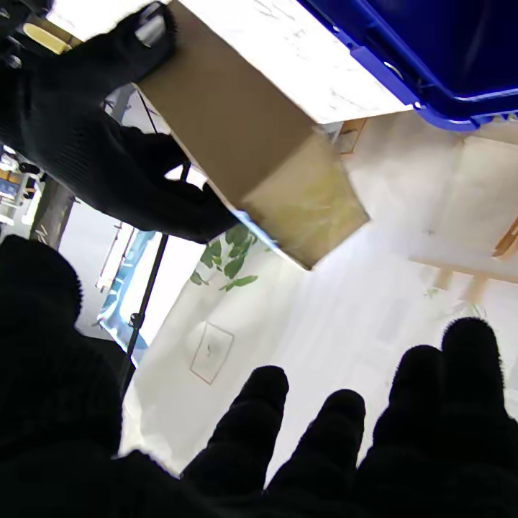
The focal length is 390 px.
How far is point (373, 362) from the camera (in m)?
0.691
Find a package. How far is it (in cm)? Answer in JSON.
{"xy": [257, 146], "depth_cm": 14.8}
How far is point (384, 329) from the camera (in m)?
0.711
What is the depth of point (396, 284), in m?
0.741
